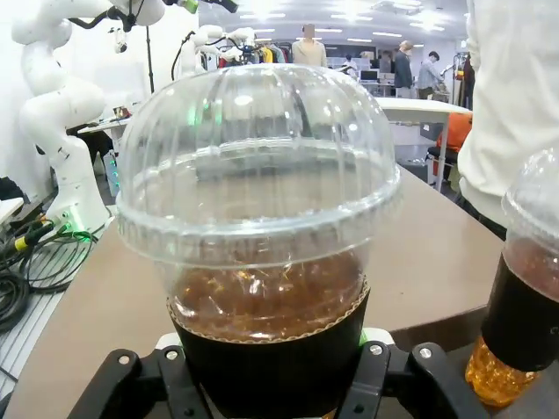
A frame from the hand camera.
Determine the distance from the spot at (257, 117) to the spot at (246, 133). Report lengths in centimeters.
0.5 cm.

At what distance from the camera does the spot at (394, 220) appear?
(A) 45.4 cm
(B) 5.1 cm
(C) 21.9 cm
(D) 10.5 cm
A

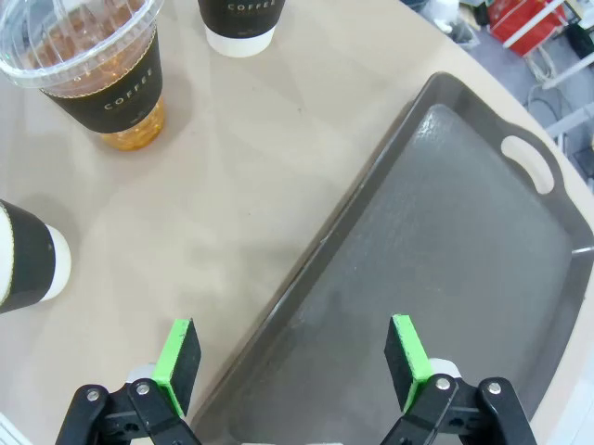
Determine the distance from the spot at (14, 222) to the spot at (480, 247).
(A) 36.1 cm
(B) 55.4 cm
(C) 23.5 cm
A

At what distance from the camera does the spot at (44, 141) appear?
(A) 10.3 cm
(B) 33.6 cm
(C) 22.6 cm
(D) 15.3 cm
C

